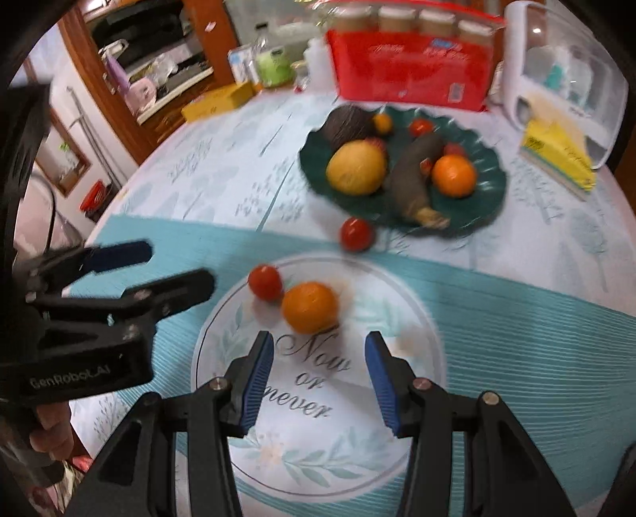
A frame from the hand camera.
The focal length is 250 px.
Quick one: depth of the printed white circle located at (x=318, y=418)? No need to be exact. About 149 mm from the camera.
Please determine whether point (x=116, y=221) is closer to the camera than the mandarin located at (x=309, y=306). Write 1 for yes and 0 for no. 0
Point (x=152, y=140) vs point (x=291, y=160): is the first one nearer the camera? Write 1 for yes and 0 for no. 0
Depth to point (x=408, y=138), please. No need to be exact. About 270 mm from the camera.
